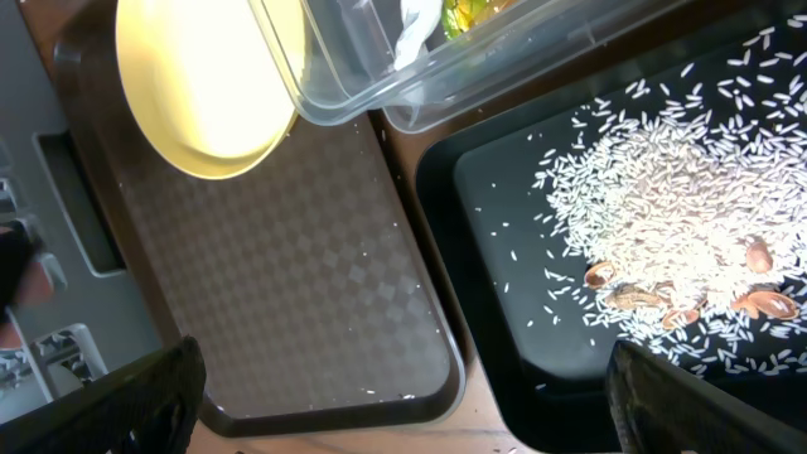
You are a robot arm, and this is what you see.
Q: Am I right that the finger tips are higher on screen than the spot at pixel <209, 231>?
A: no
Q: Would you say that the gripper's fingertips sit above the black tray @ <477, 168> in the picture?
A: no
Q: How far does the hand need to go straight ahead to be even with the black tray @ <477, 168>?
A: ~166mm
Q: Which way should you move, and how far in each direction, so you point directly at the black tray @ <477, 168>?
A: 45mm to the right, 1mm up
